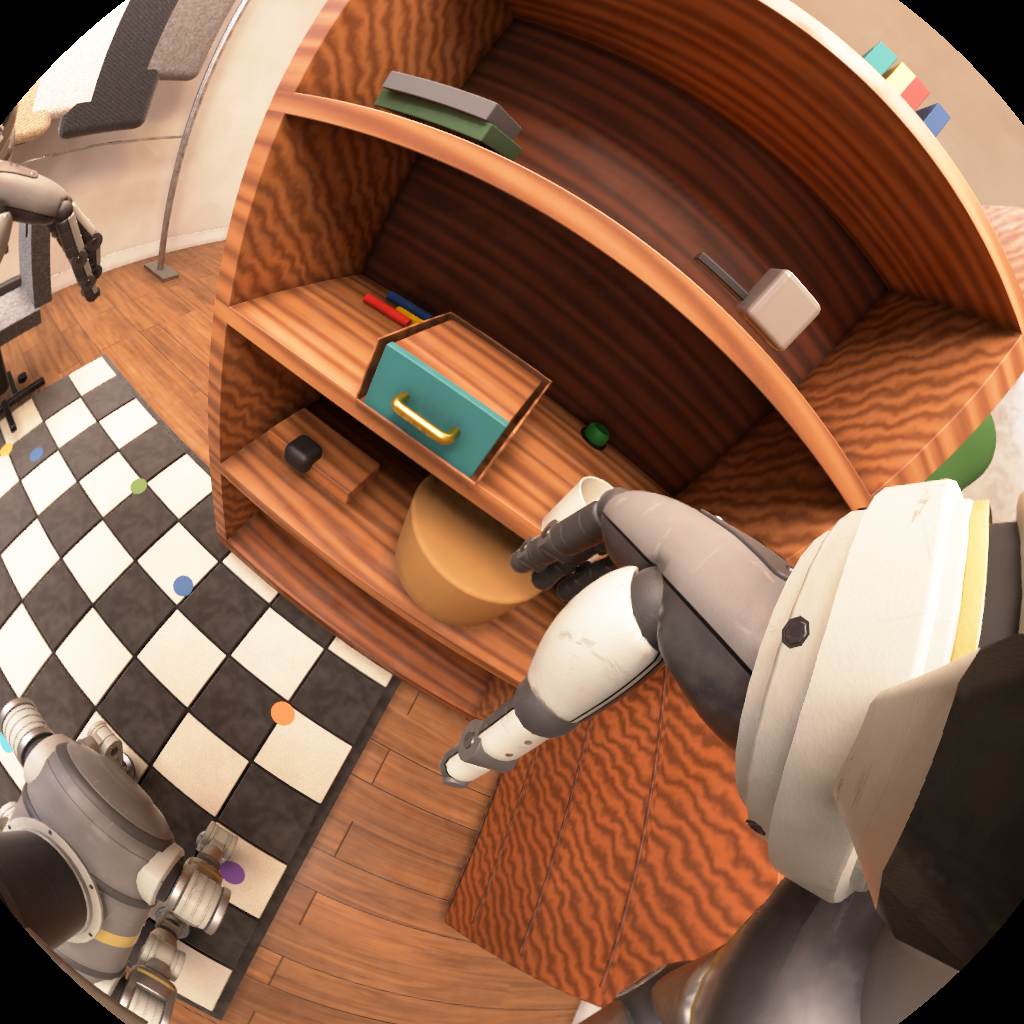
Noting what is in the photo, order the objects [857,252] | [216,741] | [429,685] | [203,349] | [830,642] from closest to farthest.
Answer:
[830,642] → [857,252] → [216,741] → [429,685] → [203,349]

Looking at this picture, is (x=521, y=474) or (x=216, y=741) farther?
(x=216, y=741)

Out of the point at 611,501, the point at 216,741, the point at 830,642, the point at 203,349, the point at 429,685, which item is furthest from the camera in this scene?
the point at 203,349

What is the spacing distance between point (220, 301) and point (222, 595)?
2.777 ft

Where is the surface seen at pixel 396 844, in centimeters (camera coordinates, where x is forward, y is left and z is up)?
(78.0, 32.9, -94.7)

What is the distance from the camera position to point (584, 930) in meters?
0.394

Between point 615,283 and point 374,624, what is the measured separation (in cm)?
111.9

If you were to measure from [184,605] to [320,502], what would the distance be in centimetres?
58.4

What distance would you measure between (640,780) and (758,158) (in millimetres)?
1237

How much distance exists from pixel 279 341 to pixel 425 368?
0.281m

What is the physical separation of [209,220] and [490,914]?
415.3cm

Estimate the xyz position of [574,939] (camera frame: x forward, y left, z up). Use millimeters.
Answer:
(387, -115, -784)

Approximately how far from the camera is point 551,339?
77.1 centimetres

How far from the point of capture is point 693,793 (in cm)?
49.1

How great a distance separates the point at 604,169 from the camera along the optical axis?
0.518 metres

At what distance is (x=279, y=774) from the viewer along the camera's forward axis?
0.728 metres

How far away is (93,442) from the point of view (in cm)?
82.1

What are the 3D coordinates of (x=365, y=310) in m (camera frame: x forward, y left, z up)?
(0.683, 0.302, 0.415)

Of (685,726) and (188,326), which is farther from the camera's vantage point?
(188,326)

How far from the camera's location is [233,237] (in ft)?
1.302

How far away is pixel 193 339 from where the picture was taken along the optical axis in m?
1.379

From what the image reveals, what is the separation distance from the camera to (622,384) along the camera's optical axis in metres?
0.782
